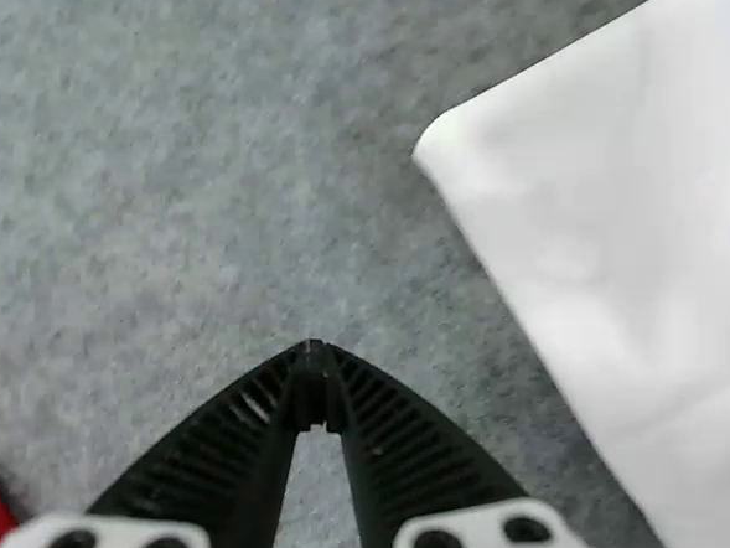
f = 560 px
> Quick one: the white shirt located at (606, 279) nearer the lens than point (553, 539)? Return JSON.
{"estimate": false}
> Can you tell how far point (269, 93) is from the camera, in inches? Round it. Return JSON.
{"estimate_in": 7}
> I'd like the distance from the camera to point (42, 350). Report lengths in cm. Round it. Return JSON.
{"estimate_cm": 19}
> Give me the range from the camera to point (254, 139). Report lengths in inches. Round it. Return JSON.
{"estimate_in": 7}
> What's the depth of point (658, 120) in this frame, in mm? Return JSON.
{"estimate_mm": 177}
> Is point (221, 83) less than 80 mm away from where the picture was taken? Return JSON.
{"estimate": false}
